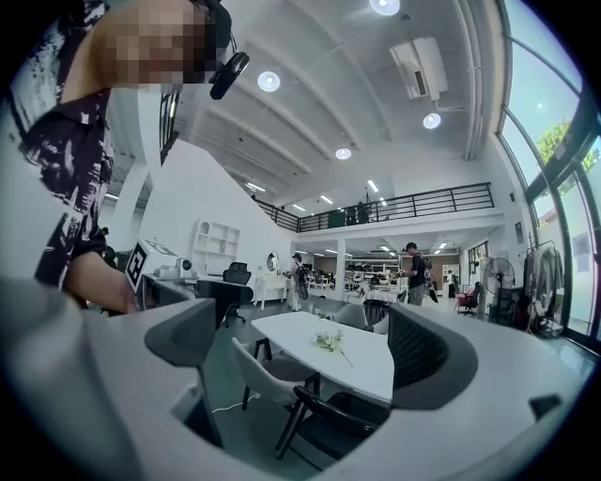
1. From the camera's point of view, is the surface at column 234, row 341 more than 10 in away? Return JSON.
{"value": true}
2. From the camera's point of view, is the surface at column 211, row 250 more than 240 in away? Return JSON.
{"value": false}
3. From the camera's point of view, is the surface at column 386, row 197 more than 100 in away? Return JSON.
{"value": true}
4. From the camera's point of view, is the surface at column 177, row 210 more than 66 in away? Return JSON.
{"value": true}
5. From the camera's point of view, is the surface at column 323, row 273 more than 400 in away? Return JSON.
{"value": false}
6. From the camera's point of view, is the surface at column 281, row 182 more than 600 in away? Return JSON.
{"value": false}
